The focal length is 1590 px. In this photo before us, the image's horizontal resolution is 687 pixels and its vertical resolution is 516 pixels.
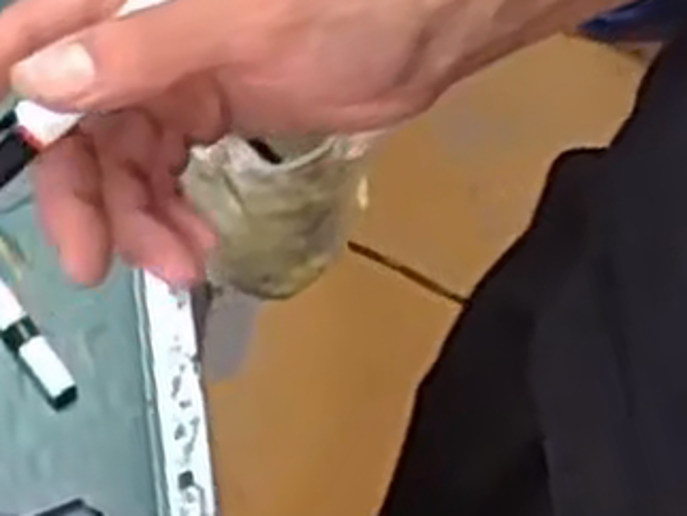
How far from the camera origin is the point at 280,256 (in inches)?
29.85

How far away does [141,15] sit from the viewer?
0.41 metres

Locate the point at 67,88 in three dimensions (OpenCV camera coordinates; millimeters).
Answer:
(-71, -44, 405)

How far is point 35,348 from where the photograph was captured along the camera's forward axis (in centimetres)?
74.9

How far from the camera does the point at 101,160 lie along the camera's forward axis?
44.9cm

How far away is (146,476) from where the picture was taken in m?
0.74

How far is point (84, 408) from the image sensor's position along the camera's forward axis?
0.75 metres

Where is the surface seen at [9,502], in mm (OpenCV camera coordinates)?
(-153, 112, 722)

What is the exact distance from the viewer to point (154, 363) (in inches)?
29.90

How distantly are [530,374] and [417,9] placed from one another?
0.807 feet

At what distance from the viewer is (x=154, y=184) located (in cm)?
46.4

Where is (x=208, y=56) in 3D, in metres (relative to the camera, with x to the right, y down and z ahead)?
(-0.035, -0.052, 0.410)

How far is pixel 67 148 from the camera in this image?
43.7 cm
